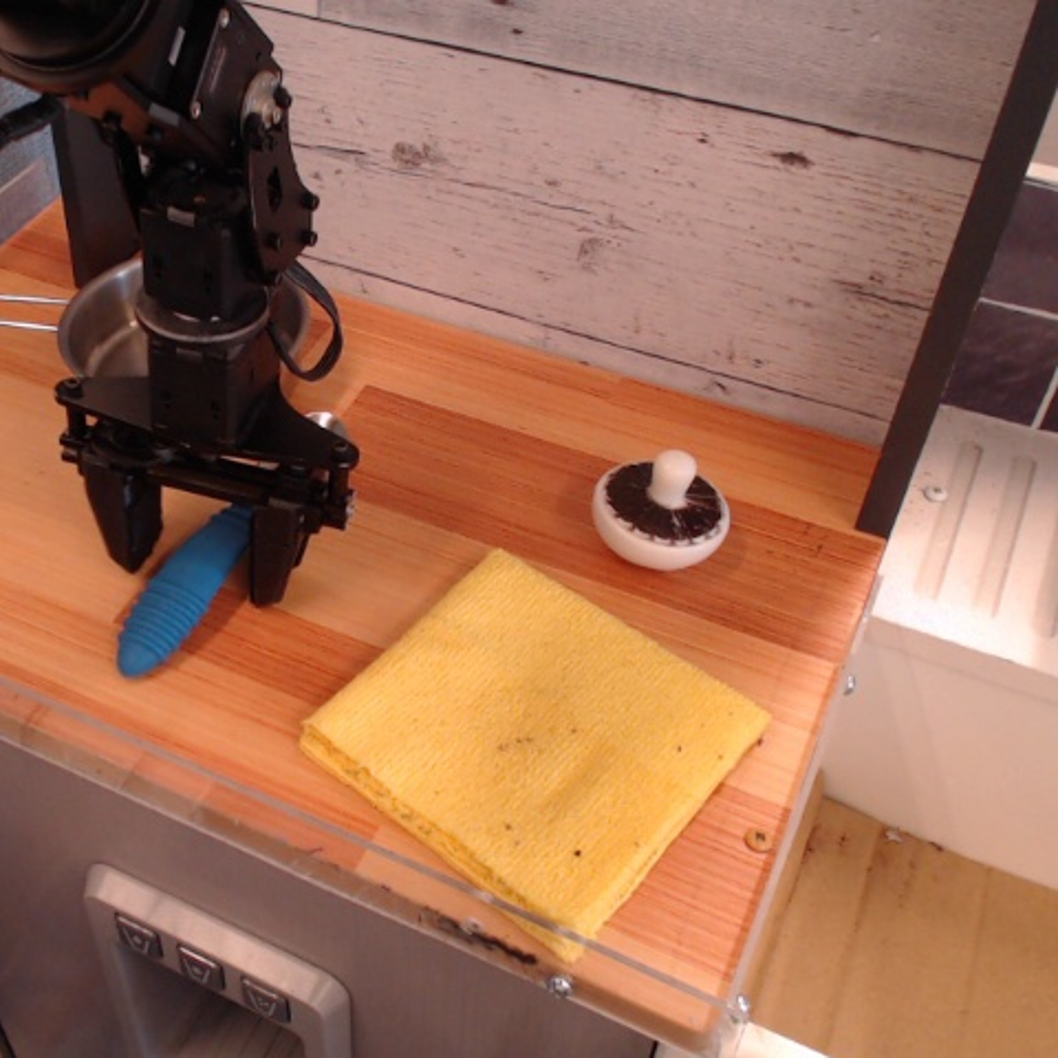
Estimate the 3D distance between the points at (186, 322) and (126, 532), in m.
0.096
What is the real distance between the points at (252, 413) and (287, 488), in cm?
2.7
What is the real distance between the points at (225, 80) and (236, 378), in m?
0.102
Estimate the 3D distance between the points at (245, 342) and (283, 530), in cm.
6.3
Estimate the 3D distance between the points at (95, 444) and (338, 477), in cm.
8.2
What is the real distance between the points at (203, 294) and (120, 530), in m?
0.104
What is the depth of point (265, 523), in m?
0.435
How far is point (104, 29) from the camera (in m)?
0.275
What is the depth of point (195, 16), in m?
0.318
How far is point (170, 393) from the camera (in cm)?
41.6
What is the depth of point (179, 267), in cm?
38.6
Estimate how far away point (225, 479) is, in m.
0.441
